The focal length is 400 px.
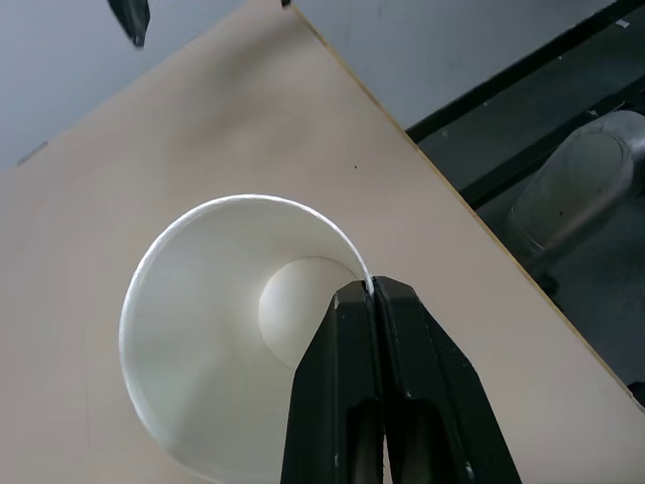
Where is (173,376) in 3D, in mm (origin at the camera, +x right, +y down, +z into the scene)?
(-42, 37, 111)

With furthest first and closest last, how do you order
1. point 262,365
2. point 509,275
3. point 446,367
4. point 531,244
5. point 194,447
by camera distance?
point 531,244, point 509,275, point 262,365, point 194,447, point 446,367

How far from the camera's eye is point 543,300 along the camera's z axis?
26.8cm

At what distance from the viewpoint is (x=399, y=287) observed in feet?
0.279

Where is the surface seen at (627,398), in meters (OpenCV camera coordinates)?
(0.180, 0.091, 0.232)

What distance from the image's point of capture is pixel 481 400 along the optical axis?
0.062m

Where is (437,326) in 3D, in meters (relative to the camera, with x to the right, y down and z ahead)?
(0.021, 0.015, 0.073)

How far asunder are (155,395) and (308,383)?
0.187ft

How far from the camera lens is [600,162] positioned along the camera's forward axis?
1.580ft

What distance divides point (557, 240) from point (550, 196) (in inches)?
3.48

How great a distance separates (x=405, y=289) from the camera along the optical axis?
84 millimetres

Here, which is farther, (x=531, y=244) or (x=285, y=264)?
(x=531, y=244)

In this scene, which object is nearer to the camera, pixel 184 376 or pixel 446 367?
pixel 446 367

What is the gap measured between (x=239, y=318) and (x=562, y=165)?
0.538 meters

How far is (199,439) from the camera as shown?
9.8cm

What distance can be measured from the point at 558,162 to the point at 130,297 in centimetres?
58.3

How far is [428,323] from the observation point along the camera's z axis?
0.242ft

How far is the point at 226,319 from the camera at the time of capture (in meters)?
0.142

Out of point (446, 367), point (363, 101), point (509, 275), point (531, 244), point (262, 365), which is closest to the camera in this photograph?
point (446, 367)

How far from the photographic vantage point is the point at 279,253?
147mm

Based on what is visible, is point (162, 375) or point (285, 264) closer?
point (162, 375)

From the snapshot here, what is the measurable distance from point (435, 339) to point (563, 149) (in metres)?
0.567

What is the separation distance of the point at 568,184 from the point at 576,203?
0.094ft
